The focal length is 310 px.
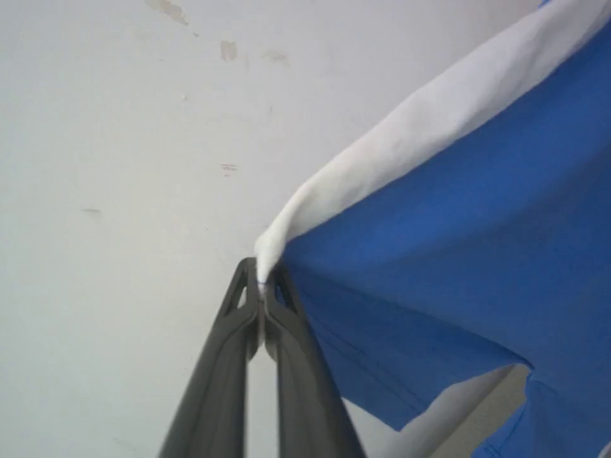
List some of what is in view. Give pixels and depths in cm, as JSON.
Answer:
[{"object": "pale wall", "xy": [56, 191], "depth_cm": 27.3}]

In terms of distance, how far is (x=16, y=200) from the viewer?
0.261 meters

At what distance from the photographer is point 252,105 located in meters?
0.335

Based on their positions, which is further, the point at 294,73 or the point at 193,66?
the point at 294,73

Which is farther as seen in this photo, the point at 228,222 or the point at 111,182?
the point at 228,222

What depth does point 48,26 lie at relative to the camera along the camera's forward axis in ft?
0.803

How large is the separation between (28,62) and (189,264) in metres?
0.245

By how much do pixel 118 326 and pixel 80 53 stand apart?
277 millimetres

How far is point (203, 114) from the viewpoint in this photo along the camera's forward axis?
0.315 meters

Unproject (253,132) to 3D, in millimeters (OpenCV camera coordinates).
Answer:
(-58, -107, 341)

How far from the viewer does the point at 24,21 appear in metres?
0.236

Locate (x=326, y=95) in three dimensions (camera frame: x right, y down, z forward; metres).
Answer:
(0.024, -0.158, 0.368)

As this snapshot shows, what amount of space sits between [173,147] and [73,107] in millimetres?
97

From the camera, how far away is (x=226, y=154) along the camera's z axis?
1.094ft

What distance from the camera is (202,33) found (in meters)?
0.300

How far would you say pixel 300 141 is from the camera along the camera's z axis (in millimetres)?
367

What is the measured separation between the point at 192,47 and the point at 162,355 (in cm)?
33.7
